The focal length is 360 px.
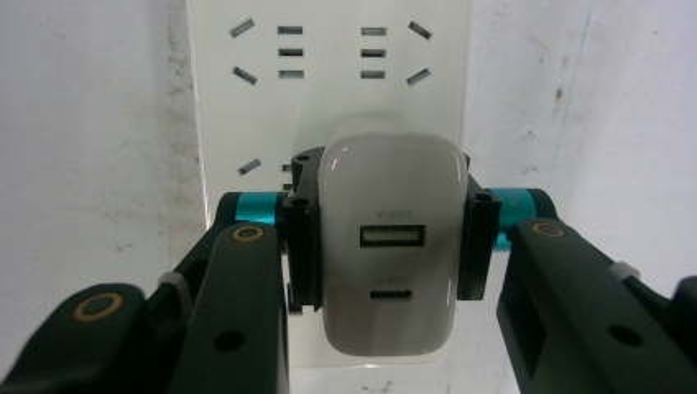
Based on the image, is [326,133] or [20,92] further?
[20,92]

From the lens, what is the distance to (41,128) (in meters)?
0.138

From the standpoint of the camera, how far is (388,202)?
8.5 centimetres

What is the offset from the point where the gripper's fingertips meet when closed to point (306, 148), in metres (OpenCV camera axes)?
(-0.022, -0.022, 0.003)

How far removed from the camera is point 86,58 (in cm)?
13.3

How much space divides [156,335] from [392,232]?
0.174 feet

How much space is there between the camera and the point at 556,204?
0.154m

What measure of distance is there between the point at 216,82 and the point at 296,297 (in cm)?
6.9

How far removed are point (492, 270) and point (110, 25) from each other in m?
0.182

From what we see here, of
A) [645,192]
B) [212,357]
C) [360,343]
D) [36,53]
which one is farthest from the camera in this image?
[645,192]

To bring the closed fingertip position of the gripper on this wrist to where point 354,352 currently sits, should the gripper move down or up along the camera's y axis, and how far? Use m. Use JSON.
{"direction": "down", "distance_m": 0.036}

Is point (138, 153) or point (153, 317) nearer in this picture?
point (153, 317)

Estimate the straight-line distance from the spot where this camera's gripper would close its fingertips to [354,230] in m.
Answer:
0.026

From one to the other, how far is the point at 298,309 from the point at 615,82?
152mm

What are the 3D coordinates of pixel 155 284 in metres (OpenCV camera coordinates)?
(-0.084, 0.038, 0.154)

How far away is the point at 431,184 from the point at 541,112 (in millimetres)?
90

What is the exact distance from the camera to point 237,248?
0.239ft

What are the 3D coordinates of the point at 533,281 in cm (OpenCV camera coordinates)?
(3.6, 1.6, 6.8)

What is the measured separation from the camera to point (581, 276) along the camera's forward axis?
0.063 m

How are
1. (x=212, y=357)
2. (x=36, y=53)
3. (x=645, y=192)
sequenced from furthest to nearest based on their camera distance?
(x=645, y=192) → (x=36, y=53) → (x=212, y=357)

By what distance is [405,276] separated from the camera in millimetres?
91

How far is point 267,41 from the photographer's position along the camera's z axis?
0.108m

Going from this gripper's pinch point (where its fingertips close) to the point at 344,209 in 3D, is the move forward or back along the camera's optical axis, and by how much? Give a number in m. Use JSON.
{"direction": "back", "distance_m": 0.027}

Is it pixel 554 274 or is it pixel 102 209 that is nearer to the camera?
pixel 554 274

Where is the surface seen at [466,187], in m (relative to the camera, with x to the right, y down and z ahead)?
(0.029, -0.002, 0.086)

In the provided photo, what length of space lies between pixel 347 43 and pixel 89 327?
0.311 ft

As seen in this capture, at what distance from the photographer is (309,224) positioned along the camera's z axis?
0.085 metres
